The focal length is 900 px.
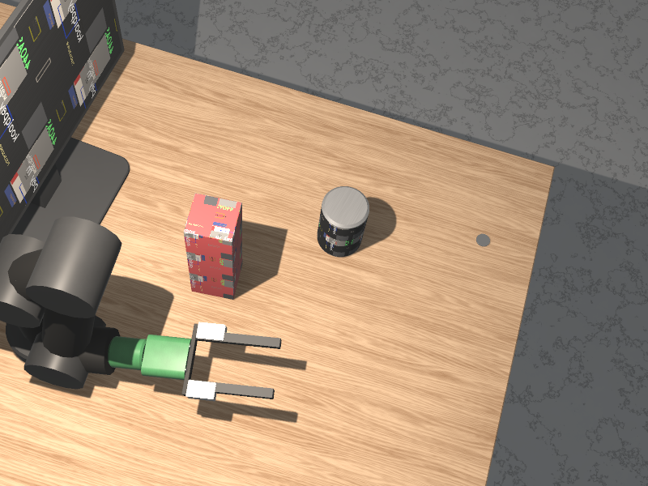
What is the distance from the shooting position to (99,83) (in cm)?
144.8

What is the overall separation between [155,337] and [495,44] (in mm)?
1899

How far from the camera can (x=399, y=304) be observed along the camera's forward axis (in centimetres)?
143.2

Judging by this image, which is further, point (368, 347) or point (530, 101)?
point (530, 101)

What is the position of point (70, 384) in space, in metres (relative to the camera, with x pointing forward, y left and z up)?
(1.288, 0.364, -0.203)

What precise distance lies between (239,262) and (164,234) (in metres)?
0.15

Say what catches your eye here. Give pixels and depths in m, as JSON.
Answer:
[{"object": "can", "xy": [343, 221], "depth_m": 1.366}]

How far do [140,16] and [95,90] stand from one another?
4.655ft

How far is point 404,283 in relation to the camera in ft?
4.75

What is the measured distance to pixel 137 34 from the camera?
2741 millimetres

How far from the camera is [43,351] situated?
1.25 m

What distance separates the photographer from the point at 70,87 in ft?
4.43

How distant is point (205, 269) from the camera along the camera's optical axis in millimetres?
1327

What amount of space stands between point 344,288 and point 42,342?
0.47m

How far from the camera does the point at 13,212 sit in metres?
1.32

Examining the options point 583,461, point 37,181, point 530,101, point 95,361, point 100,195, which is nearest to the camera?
point 95,361

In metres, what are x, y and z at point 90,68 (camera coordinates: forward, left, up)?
(1.393, 0.362, 0.271)

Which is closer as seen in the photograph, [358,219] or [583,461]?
[358,219]
